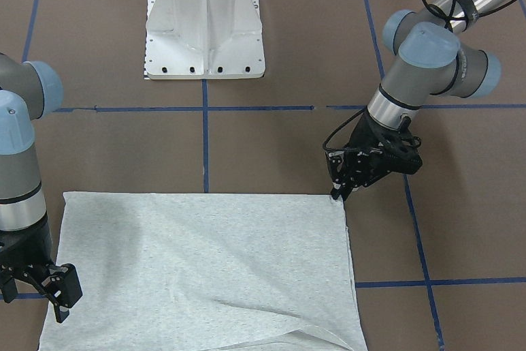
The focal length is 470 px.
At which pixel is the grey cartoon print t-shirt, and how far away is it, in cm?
(185, 296), 80.9 cm
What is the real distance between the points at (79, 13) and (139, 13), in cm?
13.7
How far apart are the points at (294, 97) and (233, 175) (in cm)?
24.0
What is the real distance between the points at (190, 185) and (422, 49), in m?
0.468
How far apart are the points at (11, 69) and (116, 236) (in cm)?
32.9
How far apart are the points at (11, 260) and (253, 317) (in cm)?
38.1
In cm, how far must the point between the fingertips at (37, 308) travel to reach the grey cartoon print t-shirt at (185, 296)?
23.5
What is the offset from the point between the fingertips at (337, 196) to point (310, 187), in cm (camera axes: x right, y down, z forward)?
-4.8, -2.0, 2.3
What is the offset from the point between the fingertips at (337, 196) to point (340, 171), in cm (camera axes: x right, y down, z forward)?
-0.5, -4.2, -5.6
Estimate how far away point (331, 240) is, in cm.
86.0
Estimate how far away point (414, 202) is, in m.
0.926
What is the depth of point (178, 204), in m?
0.889
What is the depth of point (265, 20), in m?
1.104
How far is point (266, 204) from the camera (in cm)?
89.2
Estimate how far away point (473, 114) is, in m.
1.021
